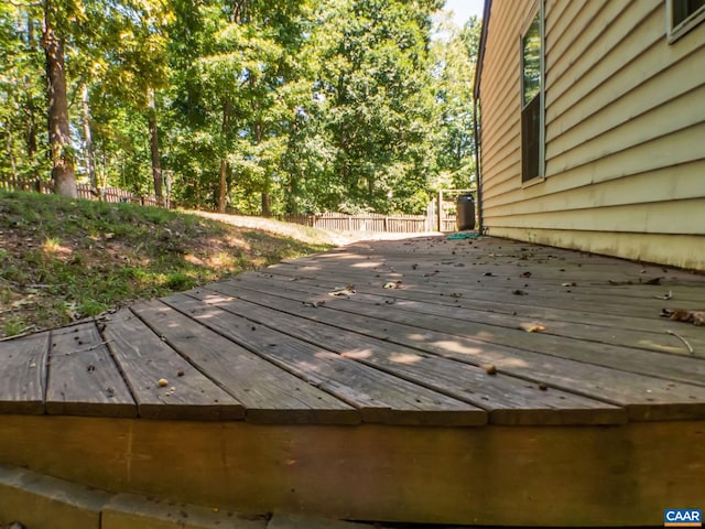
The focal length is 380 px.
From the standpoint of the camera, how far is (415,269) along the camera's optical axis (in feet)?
10.2

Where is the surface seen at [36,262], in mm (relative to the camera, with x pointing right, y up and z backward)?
(-2790, 15, -3342)

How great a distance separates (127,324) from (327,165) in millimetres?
17229

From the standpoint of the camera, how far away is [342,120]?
19016mm

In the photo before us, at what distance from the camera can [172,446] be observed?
0.90m

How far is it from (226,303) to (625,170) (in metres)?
2.64

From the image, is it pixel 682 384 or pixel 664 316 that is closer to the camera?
pixel 682 384

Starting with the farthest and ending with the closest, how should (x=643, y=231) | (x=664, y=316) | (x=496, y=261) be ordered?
(x=496, y=261) > (x=643, y=231) > (x=664, y=316)

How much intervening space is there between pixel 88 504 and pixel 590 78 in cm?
374

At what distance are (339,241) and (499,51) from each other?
21.8ft

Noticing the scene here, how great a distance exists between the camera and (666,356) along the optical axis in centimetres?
93

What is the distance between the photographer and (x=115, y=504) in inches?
35.9

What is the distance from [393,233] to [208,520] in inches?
659

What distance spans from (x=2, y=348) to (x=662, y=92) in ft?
11.0

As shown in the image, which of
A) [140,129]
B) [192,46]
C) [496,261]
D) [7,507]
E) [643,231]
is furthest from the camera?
[140,129]

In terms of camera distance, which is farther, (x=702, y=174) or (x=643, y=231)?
(x=643, y=231)

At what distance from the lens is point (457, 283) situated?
234 centimetres

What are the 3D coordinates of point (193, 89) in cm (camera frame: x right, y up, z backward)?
(-595, 653, -1413)

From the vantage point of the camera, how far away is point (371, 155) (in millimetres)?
19938

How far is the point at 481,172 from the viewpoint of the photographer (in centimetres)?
771

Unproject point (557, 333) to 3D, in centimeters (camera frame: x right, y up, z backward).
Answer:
(65, -22, -120)

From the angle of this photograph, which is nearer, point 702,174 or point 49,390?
point 49,390

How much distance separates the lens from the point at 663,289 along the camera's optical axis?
1661 mm
